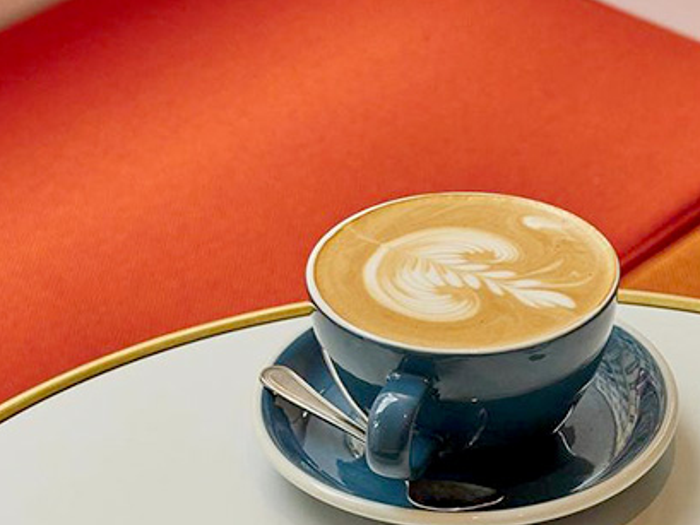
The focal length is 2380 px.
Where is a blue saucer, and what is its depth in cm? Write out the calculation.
Pixel: (526, 477)
Endpoints: (272, 460), (673, 430)
Span in the image = √((673 - 272)² + (460 - 430)²) = 402 px
True span ≈ 15.3 cm
Distance from the camera = focal length · true span / span in the image = 2380 · 15.3 / 402 = 90.6 cm
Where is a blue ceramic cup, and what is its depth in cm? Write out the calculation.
Pixel: (461, 320)
Endpoints: (327, 354), (618, 279)
Span in the image = √((618 - 327)² + (354 - 279)²) = 301 px
True span ≈ 11.1 cm
Distance from the camera = focal length · true span / span in the image = 2380 · 11.1 / 301 = 87.8 cm
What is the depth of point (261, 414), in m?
0.93
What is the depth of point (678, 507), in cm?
89.2
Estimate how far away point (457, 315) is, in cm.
87.9
